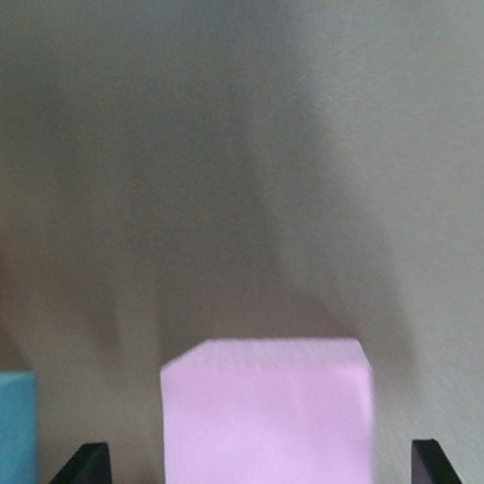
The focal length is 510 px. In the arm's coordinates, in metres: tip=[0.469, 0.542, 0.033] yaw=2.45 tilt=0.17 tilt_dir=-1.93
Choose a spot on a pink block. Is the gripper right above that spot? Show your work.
Pink block: pixel (268, 418)
Going straight down, the gripper lands at: (262, 449)
Offset right in the image ≈ 0.004 m
Offset up in the image ≈ 0.015 m
Image right, in the arm's axes = (cos(yaw), sin(yaw)) = (cos(2.45), sin(2.45)) = (-0.770, 0.638)
Image up, in the arm's axes = (-sin(yaw), cos(yaw)) = (-0.638, -0.770)
Move = offset right × image right + offset up × image up = 0.004 × (-0.770, 0.638) + 0.015 × (-0.638, -0.770) = (-0.013, -0.009) m
New position = tip + move = (0.469, 0.542) + (-0.013, -0.009) = (0.456, 0.533) m
Length of the move = √((-0.013)² + (-0.009)²) = 0.016 m
Lined up (within 0.02 m)? 0.016 < 0.02, so yes
